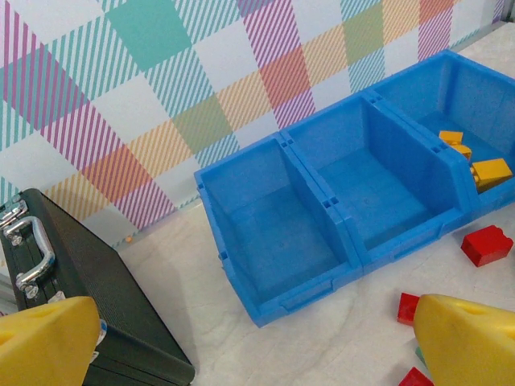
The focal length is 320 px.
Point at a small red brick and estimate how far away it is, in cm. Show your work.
Position in the image: (408, 301)
Edge pixels: (403, 323), (410, 294)
Apparent size = √((410 - 403)² + (323 - 294)²) = 30 px
True size ≈ 3.5 cm
Distance from the camera = focal length · true size / apparent size = 320 · 3.5 / 30 = 37.3 cm
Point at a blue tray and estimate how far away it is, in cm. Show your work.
Position in the image: (306, 223)
Edge pixels: (333, 104), (407, 253)
Apparent size = √((407 - 333)² + (253 - 104)²) = 166 px
True size ≈ 24.7 cm
Distance from the camera = focal length · true size / apparent size = 320 · 24.7 / 166 = 47.6 cm
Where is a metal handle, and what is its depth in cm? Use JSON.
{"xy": [26, 281], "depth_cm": 30.2}
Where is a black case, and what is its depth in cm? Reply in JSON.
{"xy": [140, 353], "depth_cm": 31.2}
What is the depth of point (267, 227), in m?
0.530
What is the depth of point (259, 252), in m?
0.505
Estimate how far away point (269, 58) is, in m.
0.543
